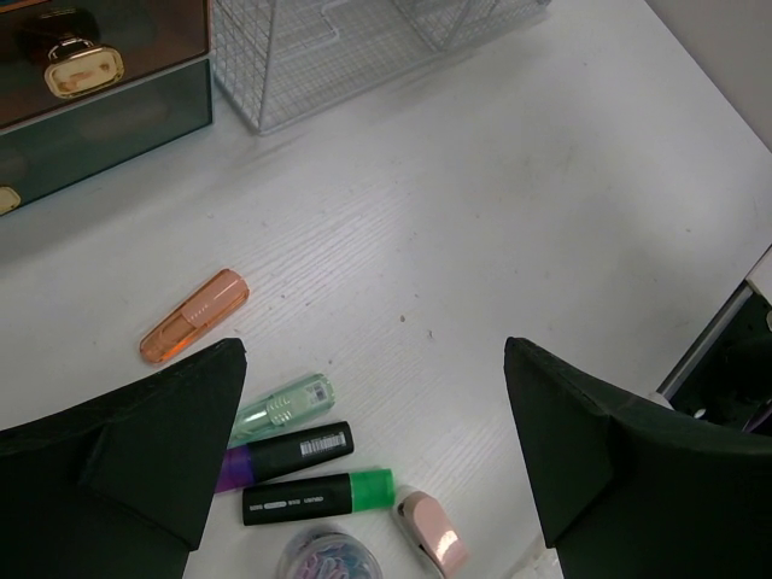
The estimated length of the orange highlighter at (218, 298) is 0.086 metres.
Width-wise, the orange highlighter at (218, 298) comes in at 0.026 metres.
The camera sees the orange highlighter at (218, 298) at a depth of 0.340 metres.
